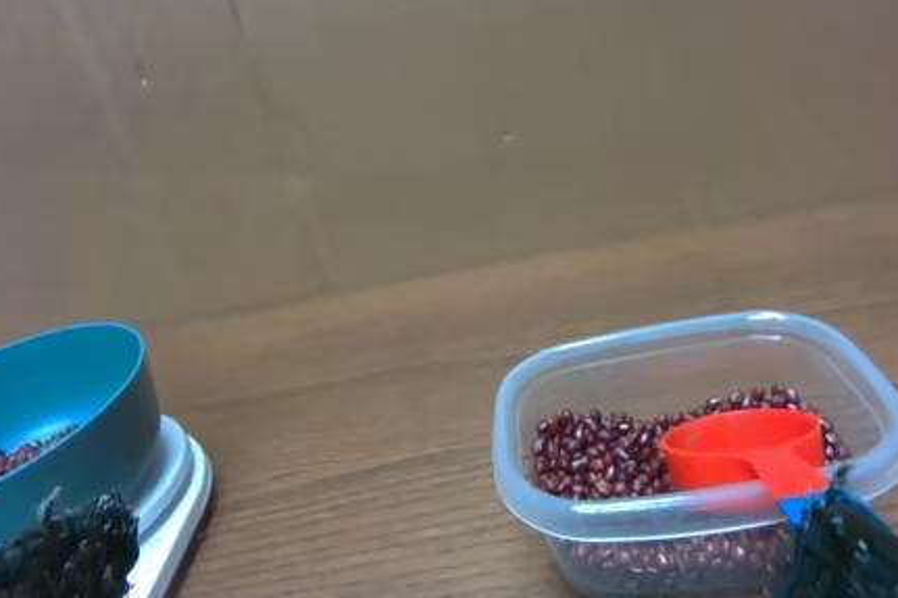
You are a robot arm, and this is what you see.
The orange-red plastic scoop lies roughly 0.19 m from the fingertips.
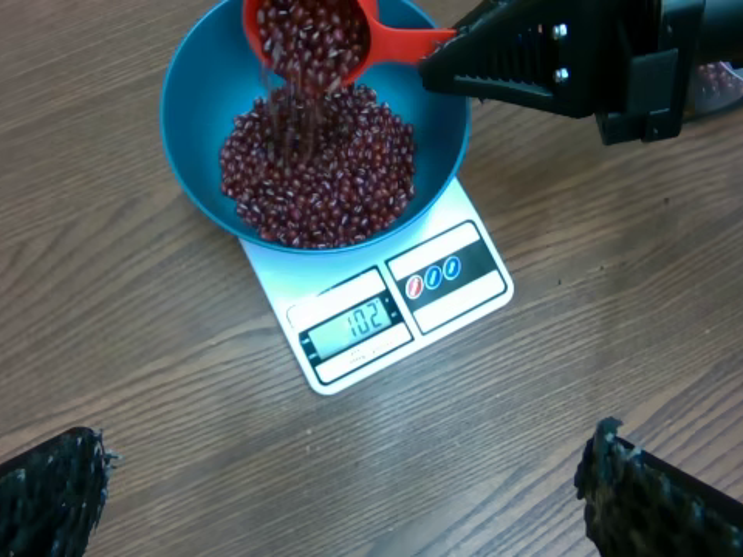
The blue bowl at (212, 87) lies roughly 0.28 m from the fingertips.
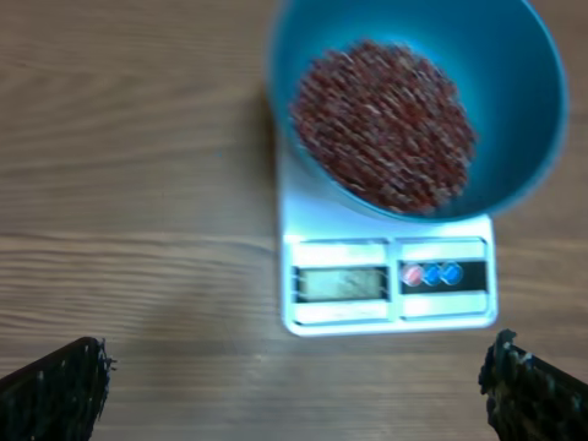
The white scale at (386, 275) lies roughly 0.19 m from the fingertips.
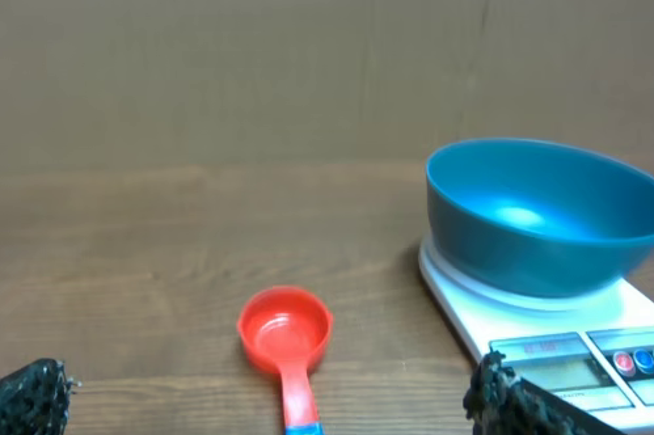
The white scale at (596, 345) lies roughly 0.30 m from the fingertips.
